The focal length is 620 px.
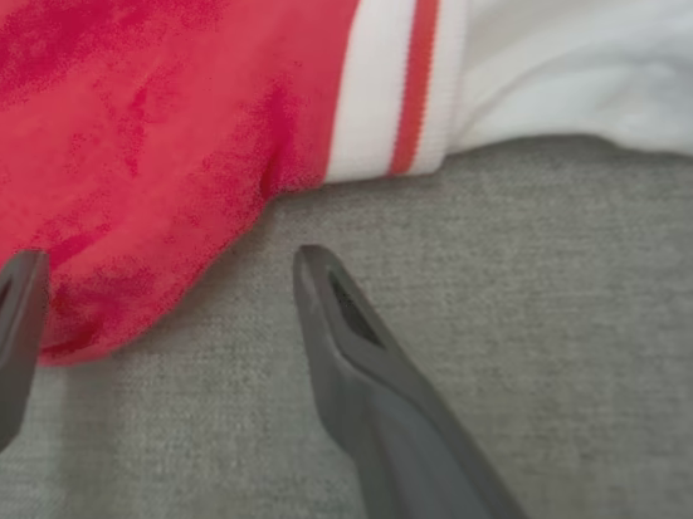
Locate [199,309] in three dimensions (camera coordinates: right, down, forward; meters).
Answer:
(-0.026, 0.009, 0.107)

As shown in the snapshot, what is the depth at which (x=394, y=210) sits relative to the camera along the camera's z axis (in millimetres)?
112

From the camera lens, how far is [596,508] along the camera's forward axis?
3.44 inches

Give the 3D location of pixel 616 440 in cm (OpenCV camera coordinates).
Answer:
(3.4, 2.4, 9.1)

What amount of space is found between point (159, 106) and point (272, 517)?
0.254 feet

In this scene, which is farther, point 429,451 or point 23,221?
point 23,221

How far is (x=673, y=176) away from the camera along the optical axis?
0.358 ft

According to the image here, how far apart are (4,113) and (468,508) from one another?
111 millimetres

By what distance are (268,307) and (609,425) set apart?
0.051 metres

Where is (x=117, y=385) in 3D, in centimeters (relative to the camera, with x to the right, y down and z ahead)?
(-3.9, 2.2, 10.2)

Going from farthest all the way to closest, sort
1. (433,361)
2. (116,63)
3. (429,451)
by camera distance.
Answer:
(116,63) → (433,361) → (429,451)

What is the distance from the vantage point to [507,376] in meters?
0.096

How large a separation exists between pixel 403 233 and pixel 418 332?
0.059 ft

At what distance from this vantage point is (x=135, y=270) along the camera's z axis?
10.3 cm

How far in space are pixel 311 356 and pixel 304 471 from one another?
0.056 feet

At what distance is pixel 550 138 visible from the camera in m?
0.115

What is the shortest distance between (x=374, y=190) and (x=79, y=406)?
0.065 meters

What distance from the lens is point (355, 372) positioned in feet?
0.280

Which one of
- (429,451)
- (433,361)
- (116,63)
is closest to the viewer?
(429,451)

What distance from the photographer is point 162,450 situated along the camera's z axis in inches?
3.79

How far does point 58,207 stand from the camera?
0.109m

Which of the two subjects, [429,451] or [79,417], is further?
[79,417]
